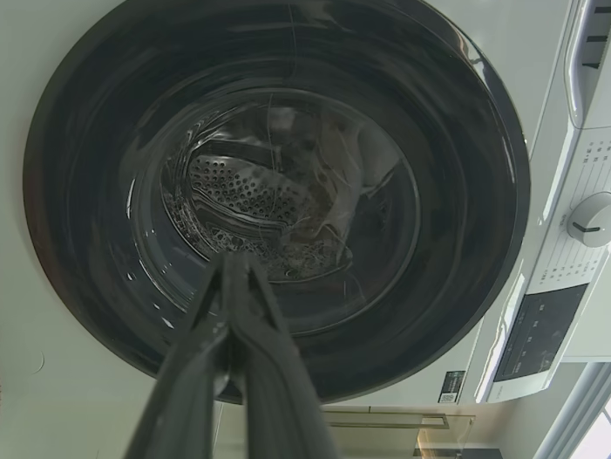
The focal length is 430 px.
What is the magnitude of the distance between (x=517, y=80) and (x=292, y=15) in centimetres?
20.1

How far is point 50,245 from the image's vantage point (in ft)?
1.339

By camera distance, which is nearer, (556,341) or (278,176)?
(278,176)

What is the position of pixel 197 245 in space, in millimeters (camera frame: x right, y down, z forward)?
(-131, 20, 506)

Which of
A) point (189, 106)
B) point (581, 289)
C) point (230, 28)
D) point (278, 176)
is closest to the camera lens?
point (230, 28)

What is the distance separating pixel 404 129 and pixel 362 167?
58mm

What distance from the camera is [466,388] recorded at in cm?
60.0

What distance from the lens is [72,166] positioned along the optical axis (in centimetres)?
37.8

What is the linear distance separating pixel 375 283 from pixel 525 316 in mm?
215

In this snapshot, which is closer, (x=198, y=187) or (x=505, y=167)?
(x=505, y=167)

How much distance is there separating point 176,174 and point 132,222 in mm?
73

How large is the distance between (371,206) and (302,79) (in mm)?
152

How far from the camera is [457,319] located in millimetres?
472

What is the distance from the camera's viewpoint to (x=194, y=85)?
0.374 metres

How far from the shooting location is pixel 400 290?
0.481 m

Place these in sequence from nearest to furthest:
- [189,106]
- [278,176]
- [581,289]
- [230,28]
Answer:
[230,28], [189,106], [278,176], [581,289]

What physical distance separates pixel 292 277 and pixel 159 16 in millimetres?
320

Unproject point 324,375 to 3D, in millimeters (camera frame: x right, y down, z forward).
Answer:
(24, 180, 523)

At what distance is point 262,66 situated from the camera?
367 millimetres

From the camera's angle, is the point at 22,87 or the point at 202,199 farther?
the point at 202,199

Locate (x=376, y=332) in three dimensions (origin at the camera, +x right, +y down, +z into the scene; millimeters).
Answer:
(80, 119, 504)

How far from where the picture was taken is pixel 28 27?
34.3 centimetres

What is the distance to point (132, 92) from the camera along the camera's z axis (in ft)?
1.177
